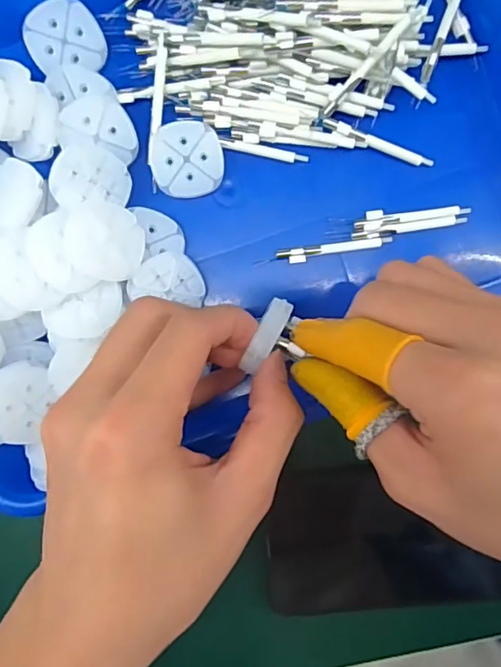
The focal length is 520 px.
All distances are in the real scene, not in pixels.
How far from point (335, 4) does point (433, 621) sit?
1.089 feet

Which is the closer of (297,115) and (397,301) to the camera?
(397,301)

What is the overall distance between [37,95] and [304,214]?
0.136 metres

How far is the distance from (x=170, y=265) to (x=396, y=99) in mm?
143

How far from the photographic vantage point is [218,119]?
10.23 inches

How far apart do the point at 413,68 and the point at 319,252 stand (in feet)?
0.334

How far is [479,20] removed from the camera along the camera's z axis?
26.1 cm

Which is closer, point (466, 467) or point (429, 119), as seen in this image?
point (466, 467)

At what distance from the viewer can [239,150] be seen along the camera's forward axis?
0.859 feet

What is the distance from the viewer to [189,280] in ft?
0.841

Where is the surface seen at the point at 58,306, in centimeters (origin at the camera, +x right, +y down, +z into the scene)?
(-8.6, -1.2, 23.7)

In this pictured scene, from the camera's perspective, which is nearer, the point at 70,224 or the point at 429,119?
the point at 70,224

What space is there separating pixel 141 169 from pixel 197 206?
0.032 metres

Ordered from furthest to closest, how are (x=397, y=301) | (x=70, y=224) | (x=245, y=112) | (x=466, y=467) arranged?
(x=245, y=112), (x=70, y=224), (x=397, y=301), (x=466, y=467)

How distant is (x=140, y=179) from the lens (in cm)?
25.9

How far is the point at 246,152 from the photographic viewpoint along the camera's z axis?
0.862 ft

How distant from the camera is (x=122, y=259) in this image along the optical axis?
23.9 cm

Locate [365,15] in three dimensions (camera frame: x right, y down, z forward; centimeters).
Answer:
(5.3, -14.6, 23.7)

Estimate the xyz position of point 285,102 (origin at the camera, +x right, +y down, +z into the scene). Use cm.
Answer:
(1.8, -11.6, 26.0)

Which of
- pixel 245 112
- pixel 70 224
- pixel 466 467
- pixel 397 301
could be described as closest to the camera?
pixel 466 467

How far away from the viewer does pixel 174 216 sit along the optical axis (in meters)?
0.264

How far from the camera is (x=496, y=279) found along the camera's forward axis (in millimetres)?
266

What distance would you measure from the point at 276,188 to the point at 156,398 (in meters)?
0.149
